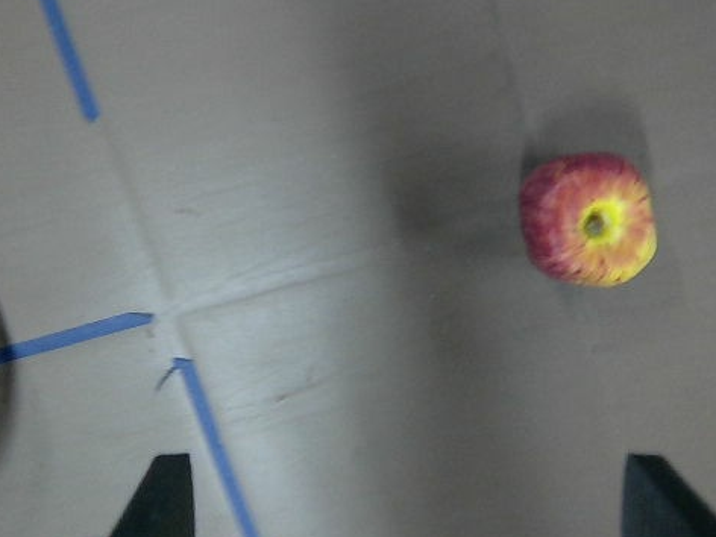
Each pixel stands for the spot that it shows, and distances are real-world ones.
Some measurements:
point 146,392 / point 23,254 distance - 11.8cm
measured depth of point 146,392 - 46.0cm
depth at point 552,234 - 37.4cm
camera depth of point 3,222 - 43.6cm
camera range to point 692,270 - 43.1cm
